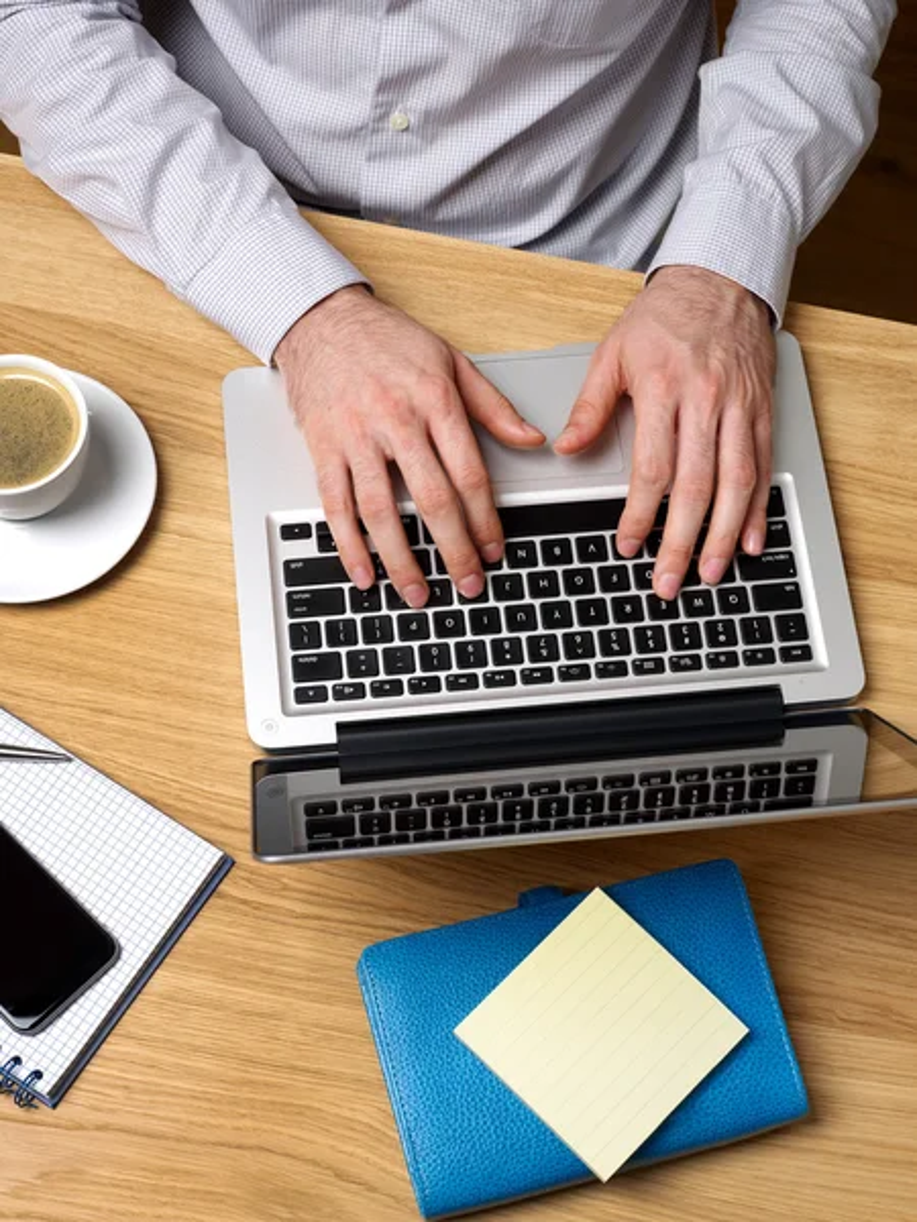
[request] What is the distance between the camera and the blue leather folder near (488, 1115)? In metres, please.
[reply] 0.987m.
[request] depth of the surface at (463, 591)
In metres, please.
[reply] 1.045m.
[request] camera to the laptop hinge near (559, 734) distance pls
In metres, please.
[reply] 1.020m.
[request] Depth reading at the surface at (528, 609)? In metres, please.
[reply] 1.048m.
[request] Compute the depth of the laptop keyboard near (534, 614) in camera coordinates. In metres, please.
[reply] 1.047m.
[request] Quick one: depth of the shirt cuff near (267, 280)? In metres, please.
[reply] 1.104m.
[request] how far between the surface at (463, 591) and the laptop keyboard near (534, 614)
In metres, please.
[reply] 0.040m.
